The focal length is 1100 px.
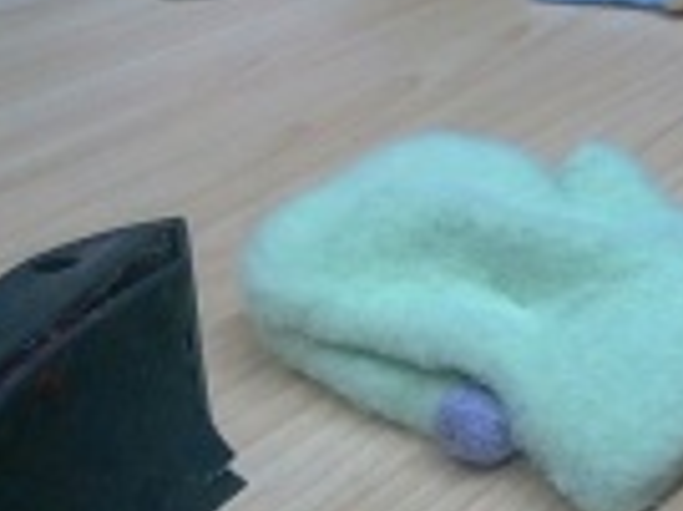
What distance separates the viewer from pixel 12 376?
7.9 cm

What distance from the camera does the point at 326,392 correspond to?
0.741 ft

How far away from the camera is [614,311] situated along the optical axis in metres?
0.196

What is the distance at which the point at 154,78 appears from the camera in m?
0.405

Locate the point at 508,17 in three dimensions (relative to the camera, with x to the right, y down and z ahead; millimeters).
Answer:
(60, -86, 392)

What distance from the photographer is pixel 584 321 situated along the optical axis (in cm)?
19.6

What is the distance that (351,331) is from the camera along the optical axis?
0.215 m

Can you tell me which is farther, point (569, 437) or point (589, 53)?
point (589, 53)

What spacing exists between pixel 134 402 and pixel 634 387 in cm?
10.9

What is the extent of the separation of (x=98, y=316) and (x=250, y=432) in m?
0.137

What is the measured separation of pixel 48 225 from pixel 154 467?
0.236 metres

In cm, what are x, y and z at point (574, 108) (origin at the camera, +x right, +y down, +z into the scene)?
(6.7, -4.3, 31.4)

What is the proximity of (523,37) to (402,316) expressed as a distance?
0.616ft

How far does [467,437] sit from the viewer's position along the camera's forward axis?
0.191m

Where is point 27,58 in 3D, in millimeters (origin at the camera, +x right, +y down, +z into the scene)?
(-112, -74, 449)

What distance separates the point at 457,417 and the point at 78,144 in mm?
208

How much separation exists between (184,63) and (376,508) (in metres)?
0.253

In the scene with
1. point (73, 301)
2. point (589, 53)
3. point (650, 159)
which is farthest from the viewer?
point (589, 53)

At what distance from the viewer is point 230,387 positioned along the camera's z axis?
0.236 metres

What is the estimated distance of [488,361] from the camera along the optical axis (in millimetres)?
194

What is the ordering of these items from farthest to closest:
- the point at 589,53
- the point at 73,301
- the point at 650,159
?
the point at 589,53 → the point at 650,159 → the point at 73,301
